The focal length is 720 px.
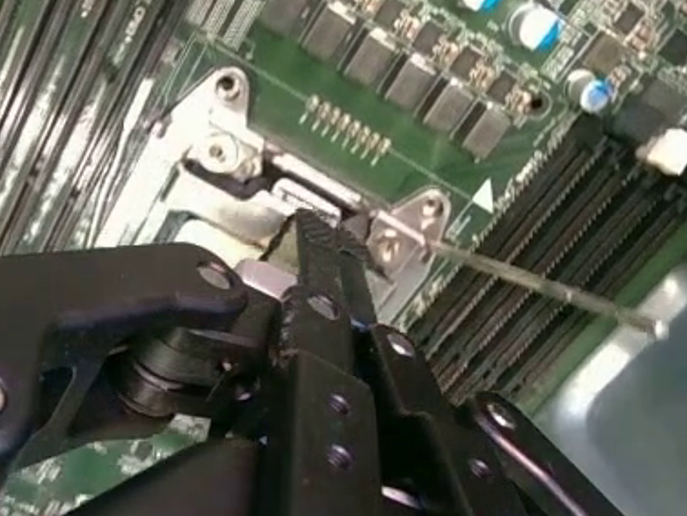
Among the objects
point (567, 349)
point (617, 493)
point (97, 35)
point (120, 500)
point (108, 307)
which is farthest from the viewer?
point (567, 349)

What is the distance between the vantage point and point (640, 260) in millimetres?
186

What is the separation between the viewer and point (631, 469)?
0.578ft

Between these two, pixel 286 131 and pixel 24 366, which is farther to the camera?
pixel 286 131

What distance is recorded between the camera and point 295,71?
16.0 centimetres

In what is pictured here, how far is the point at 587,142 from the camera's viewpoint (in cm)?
17.0

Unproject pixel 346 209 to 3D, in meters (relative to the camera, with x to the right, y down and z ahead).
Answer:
(0.000, -0.011, 0.173)

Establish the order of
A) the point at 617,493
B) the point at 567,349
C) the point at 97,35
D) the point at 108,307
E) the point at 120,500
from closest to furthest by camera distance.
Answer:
the point at 120,500 < the point at 108,307 < the point at 97,35 < the point at 617,493 < the point at 567,349

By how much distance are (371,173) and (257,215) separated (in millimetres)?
29

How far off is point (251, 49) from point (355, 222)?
0.046 meters

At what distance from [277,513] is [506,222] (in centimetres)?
12.3

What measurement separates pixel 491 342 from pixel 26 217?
12.2cm

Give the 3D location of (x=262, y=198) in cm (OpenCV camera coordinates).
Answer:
(-1.9, -1.4, 16.7)

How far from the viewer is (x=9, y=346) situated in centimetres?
7.3

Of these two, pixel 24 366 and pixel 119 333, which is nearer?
pixel 24 366

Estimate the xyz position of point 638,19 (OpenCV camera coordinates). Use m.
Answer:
(0.062, -0.051, 0.163)

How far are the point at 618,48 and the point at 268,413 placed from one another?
117 mm

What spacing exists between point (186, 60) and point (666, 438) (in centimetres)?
13.9

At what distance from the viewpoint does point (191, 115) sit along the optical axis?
0.526ft

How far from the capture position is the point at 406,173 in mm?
173

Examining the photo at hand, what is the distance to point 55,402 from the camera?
0.293 ft

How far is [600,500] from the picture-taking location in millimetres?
111

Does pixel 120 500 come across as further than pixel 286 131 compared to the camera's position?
No
